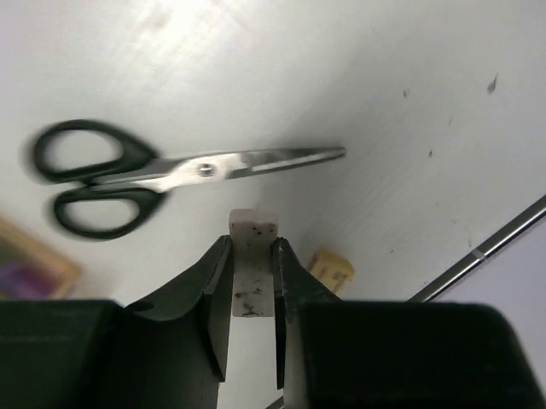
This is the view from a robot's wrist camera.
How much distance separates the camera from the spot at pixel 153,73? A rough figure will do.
158 millimetres
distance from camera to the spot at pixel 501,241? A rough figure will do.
195 millimetres
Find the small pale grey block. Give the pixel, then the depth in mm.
253,228, 139 millimetres
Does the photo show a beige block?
yes
